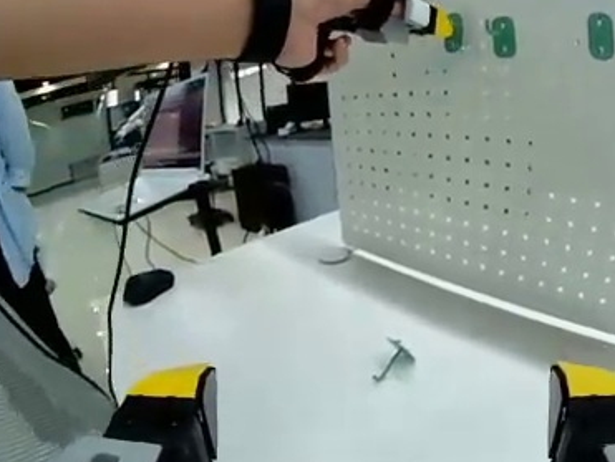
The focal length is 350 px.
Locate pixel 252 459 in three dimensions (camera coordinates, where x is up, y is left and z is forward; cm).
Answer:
(-19.0, 5.6, 24.7)

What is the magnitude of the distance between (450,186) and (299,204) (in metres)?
2.35

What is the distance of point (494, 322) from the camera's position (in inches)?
13.96

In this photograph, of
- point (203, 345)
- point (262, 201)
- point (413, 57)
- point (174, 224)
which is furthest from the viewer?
point (174, 224)

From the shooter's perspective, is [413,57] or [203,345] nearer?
[413,57]

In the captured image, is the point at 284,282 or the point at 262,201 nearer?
the point at 284,282

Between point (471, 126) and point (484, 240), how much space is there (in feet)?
0.44

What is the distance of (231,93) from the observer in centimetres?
602.5

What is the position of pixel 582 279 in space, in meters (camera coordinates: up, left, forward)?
(-0.056, -0.278, 0.277)

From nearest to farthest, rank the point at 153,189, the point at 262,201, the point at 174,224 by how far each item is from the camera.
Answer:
1. the point at 153,189
2. the point at 262,201
3. the point at 174,224

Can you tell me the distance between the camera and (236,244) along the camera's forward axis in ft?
9.35

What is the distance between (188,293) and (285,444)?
0.33m

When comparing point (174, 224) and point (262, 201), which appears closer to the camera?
point (262, 201)

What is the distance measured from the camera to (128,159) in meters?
3.71

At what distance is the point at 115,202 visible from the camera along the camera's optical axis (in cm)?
75.5

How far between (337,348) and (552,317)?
251mm

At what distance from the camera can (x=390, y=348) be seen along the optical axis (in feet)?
1.17

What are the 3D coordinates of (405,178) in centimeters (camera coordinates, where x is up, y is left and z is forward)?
(7.0, -12.8, 44.4)

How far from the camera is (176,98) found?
0.83 metres

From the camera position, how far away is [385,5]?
0.713 feet

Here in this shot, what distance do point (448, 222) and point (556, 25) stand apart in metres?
0.27

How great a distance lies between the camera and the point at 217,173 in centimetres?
512.4

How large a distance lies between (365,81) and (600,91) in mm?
310
